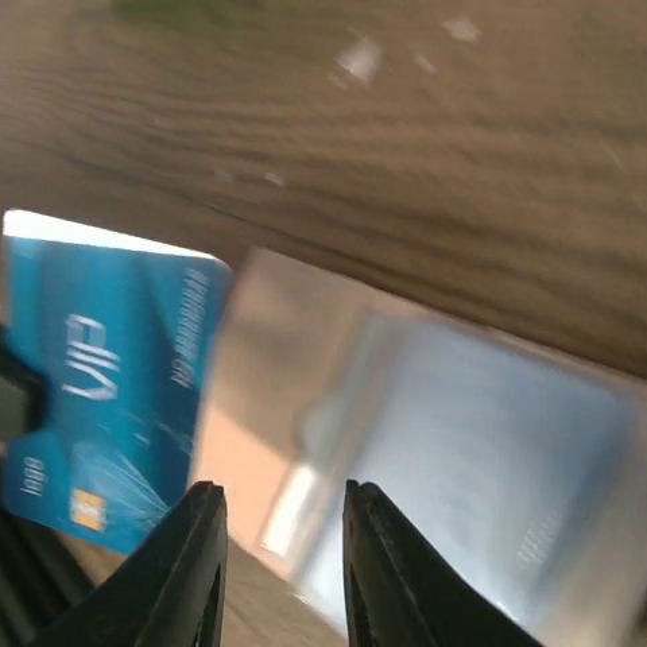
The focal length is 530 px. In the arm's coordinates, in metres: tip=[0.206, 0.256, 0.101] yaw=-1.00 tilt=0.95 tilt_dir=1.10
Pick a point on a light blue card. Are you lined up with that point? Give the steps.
Light blue card: at (481, 458)
Going straight down, the gripper lands at: (431, 512)
Gap right in the image ~ 0.016 m
Gap up in the image ~ 0.014 m
Image right, in the arm's axes = (cos(yaw), sin(yaw)) = (cos(-1.00), sin(-1.00)) = (0.540, -0.841)
Image up, in the arm's axes = (-sin(yaw), cos(yaw)) = (0.841, 0.540)
Move = gap right * image right + gap up * image up = 0.016 * (0.540, -0.841) + 0.014 * (0.841, 0.540) = (0.020, -0.006) m
Target = tip + move = (0.206, 0.256) + (0.020, -0.006) = (0.226, 0.250) m
Length of the move = sqrt(0.020**2 + (-0.006)**2) = 0.021 m
Lined up (within 0.02 m)? 0.021 >= 0.02, so no
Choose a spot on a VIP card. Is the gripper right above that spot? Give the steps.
VIP card: at (104, 364)
Going straight down, the gripper lands at: (431, 512)
Gap right in the image ~ -0.044 m
Gap up in the image ~ 0.033 m
Image right, in the arm's axes = (cos(yaw), sin(yaw)) = (cos(-1.00), sin(-1.00)) = (0.540, -0.841)
Image up, in the arm's axes = (-sin(yaw), cos(yaw)) = (0.841, 0.540)
Move = gap right * image right + gap up * image up = -0.044 * (0.540, -0.841) + 0.033 * (0.841, 0.540) = (0.004, 0.055) m
Target = tip + move = (0.206, 0.256) + (0.004, 0.055) = (0.210, 0.311) m
Length of the move = sqrt(0.004**2 + 0.055**2) = 0.055 m
Lined up (within 0.02 m)? 0.055 >= 0.02, so no
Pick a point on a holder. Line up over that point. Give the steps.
Holder: at (252, 391)
Going straight down, the gripper lands at: (431, 512)
Gap right in the image ~ -0.068 m
Gap up in the image ~ 0.045 m
Image right, in the arm's axes = (cos(yaw), sin(yaw)) = (cos(-1.00), sin(-1.00)) = (0.540, -0.841)
Image up, in the arm's axes = (-sin(yaw), cos(yaw)) = (0.841, 0.540)
Move = gap right * image right + gap up * image up = -0.068 * (0.540, -0.841) + 0.045 * (0.841, 0.540) = (0.001, 0.081) m
Target = tip + move = (0.206, 0.256) + (0.001, 0.081) = (0.207, 0.337) m
Length of the move = sqrt(0.001**2 + 0.081**2) = 0.081 m
Lined up to begin with (within 0.02 m)? 0.081 >= 0.02, so no
